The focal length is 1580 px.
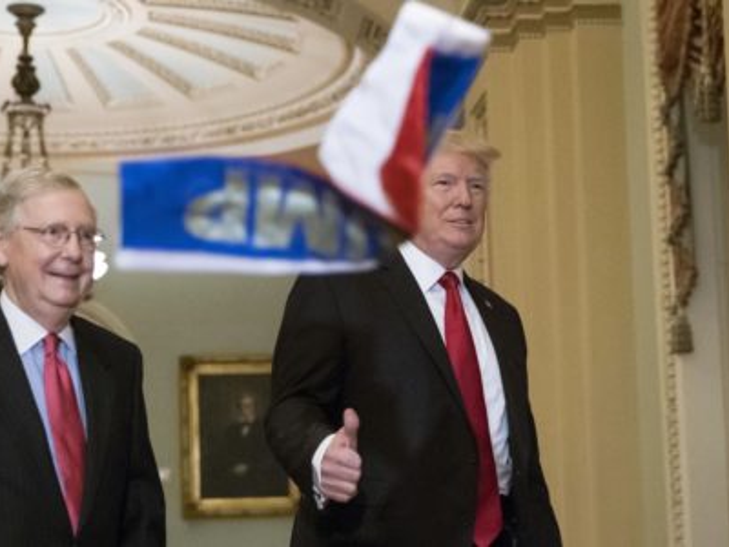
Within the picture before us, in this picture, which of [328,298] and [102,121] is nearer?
[328,298]

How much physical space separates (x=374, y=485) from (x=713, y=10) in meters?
2.66

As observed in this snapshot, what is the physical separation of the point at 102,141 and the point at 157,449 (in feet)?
9.97

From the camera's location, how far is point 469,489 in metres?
3.15

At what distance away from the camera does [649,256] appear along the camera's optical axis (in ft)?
20.9

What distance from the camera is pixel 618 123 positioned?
22.3 ft

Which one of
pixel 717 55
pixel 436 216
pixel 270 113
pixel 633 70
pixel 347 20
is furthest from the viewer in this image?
pixel 270 113

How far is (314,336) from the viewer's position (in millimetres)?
3167

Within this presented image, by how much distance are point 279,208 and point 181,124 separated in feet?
42.9

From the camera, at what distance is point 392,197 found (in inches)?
60.7

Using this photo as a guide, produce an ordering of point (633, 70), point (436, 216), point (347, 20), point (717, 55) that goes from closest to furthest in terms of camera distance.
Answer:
point (436, 216), point (717, 55), point (633, 70), point (347, 20)

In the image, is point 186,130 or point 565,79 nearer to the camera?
point 565,79

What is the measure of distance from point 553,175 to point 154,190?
546 centimetres

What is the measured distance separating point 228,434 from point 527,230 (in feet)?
29.1

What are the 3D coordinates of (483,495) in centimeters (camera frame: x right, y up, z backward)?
(24, -45, -323)

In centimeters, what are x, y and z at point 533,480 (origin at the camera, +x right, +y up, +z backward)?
(35, -43, -328)

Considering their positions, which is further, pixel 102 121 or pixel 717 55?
pixel 102 121

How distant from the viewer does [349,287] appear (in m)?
3.23

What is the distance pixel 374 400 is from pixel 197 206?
163 cm

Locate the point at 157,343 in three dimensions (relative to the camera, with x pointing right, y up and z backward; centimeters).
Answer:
(-204, -69, -1553)

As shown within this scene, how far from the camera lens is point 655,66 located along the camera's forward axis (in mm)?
6071

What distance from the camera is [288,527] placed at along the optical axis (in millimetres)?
15834

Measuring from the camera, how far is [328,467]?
2.83m
